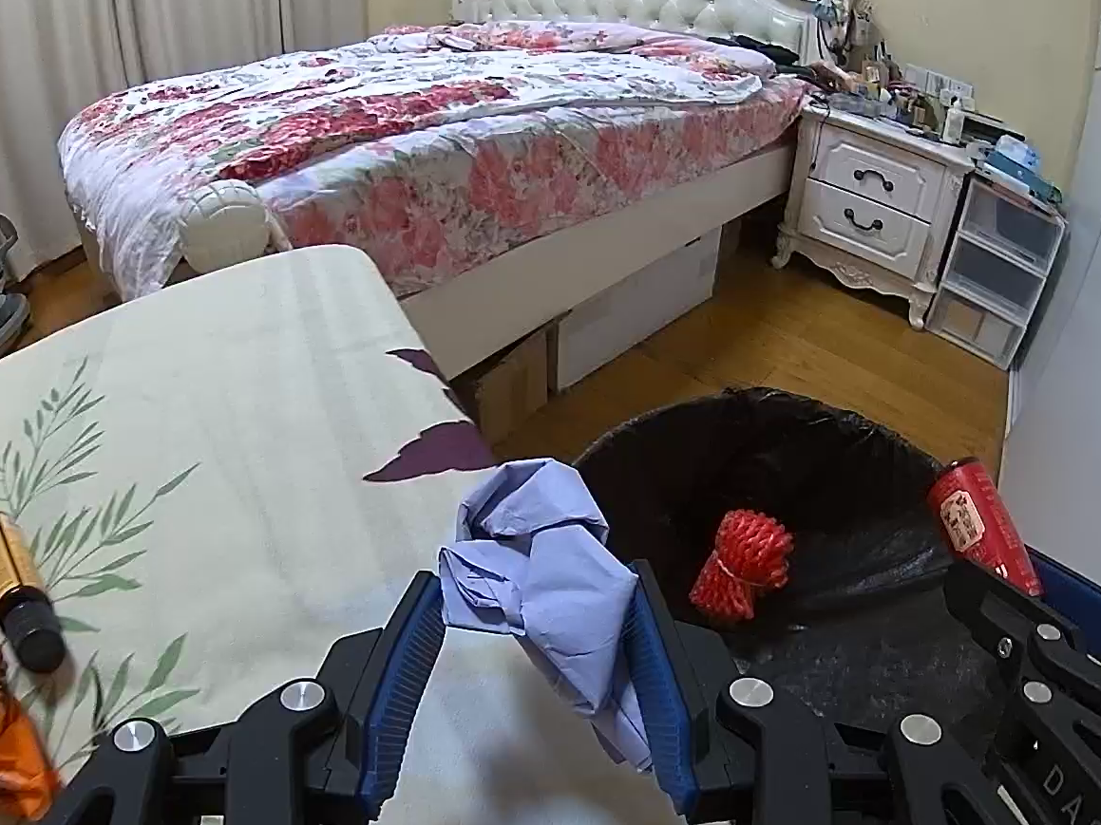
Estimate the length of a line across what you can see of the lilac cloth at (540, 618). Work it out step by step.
True size ≈ 3.5 cm
Edges: (447, 625), (626, 612)
Apparent size = √((626 − 447)² + (625 − 612)²) = 179 px
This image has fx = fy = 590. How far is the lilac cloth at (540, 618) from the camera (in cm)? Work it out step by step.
Distance from the camera = focal length × true size ÷ apparent size = 590 × 3.5 ÷ 179 = 11.5 cm
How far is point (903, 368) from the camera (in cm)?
133.4
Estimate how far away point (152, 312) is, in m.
0.30
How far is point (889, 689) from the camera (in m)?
0.26
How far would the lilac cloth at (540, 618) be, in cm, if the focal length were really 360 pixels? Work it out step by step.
Distance from the camera = focal length × true size ÷ apparent size = 360 × 3.5 ÷ 179 = 7.0 cm
